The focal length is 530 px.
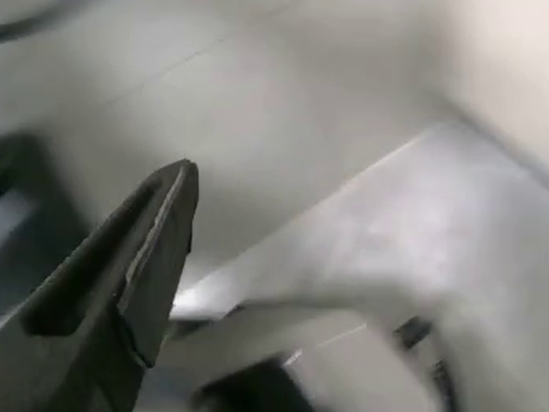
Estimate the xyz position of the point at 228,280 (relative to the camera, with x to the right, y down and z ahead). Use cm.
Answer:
(-7.6, 13.1, 96.4)

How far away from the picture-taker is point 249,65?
685mm

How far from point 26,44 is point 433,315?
63.3 cm

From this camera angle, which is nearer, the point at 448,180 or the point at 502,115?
the point at 502,115

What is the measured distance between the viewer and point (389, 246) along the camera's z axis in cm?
88.5

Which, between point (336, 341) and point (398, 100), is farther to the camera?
point (398, 100)

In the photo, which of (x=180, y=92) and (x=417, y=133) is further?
(x=417, y=133)

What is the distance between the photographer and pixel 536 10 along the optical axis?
1.602 ft

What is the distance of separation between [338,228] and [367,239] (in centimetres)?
6.1

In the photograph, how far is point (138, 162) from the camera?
72.1cm

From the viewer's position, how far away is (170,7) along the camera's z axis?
23.53 inches

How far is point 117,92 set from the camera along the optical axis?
64.1cm

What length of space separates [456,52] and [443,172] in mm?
305

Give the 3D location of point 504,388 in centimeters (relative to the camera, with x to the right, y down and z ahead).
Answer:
(31.6, 25.3, 69.0)

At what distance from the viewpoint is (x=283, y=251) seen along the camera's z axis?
3.121 ft

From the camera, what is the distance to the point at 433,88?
83.7cm

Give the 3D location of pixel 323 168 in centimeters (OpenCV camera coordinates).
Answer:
(8.3, -6.1, 87.0)

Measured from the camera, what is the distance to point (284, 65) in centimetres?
70.5

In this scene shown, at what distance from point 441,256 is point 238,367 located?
1.341ft

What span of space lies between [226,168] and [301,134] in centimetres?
12.0

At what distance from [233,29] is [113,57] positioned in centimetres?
13.8
